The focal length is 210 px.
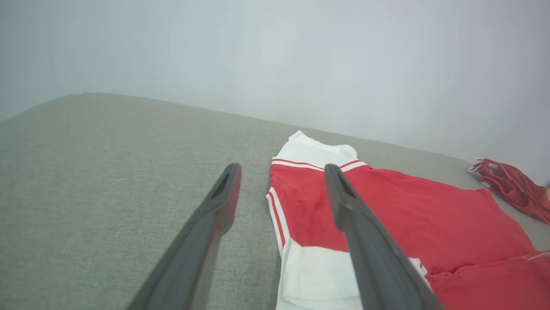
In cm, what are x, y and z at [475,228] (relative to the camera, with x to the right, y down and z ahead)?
(29.5, 11.8, 29.2)

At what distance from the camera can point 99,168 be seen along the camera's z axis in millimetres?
233

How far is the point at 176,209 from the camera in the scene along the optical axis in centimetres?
21.0

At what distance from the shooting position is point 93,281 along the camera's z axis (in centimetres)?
14.8

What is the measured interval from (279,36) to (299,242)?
0.50 metres

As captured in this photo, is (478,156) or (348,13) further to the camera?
(478,156)

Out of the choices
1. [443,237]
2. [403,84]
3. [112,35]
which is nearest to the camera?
[443,237]

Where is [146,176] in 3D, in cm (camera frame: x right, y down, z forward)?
(-14.6, 3.2, 23.7)

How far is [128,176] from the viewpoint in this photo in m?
0.23

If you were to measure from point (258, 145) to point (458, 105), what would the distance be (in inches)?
28.75

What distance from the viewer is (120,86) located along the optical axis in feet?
1.85

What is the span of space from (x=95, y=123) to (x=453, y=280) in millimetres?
502

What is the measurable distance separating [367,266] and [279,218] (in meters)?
0.16

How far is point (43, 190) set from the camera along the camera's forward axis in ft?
0.64

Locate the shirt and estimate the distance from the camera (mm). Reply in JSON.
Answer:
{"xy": [407, 215], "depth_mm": 278}

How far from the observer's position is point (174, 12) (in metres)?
0.49

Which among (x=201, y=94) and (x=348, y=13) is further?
(x=201, y=94)

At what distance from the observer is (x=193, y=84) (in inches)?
22.74
